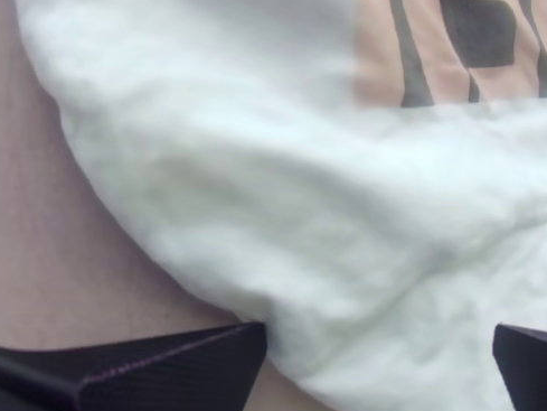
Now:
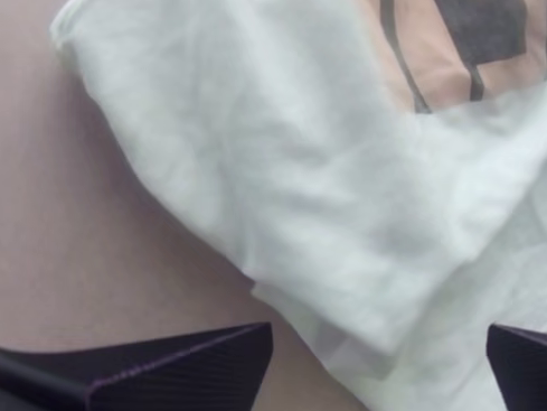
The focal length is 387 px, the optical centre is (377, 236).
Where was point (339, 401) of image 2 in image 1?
out of view
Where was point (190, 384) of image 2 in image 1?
on the gripper
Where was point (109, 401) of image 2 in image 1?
on the gripper
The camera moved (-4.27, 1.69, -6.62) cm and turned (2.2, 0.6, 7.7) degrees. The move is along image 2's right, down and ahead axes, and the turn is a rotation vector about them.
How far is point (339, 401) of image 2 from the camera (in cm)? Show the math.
Match in image 1: out of view, so can't triangulate
Depth ≈ 17.3 cm
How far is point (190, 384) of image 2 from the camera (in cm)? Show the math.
Match in image 1: it moves with the camera, so can't triangulate
Depth ≈ 6.6 cm
